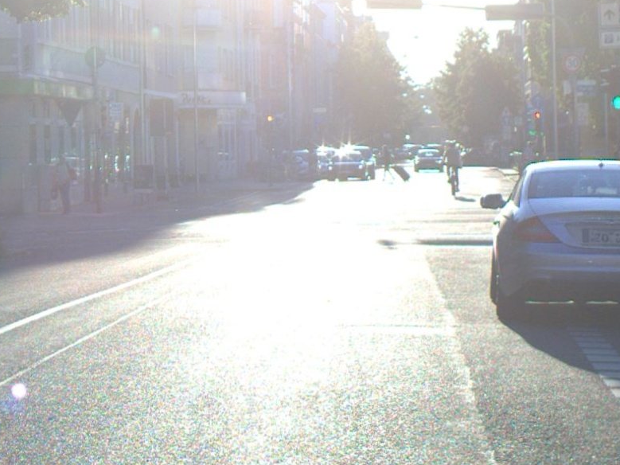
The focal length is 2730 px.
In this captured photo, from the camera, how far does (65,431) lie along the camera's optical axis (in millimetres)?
15473

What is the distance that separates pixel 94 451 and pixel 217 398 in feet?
11.1

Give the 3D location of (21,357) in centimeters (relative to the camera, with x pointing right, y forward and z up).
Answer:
(-230, 2169, -99)

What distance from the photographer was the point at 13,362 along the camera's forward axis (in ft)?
69.2

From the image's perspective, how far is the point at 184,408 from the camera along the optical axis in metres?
17.1

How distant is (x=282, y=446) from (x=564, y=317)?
915 cm

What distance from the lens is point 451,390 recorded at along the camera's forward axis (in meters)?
18.8

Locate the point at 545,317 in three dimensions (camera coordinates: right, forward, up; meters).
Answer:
(2.02, 23.63, -0.72)

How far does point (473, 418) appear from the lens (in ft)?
55.3

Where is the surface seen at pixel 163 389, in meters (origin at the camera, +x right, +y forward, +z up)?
(-0.99, 18.41, -1.05)

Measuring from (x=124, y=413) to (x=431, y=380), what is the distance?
11.6ft

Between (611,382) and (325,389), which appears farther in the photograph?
(611,382)

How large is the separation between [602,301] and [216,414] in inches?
275

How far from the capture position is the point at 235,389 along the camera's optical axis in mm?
18522

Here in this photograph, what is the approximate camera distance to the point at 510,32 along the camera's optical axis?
79429 mm

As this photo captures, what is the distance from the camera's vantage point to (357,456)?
47.8ft

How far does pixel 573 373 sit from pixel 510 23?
59628 mm

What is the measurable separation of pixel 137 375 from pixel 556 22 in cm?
6184

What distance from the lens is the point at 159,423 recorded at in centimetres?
1613
